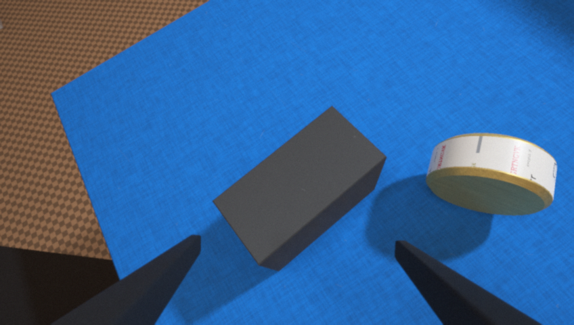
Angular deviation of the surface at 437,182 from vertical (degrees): 0°
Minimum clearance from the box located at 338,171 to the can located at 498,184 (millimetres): 38 millimeters
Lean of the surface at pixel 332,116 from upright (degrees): 90°
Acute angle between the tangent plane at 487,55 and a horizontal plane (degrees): 0°
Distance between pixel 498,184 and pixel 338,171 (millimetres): 111 millimeters
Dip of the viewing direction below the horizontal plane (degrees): 67°
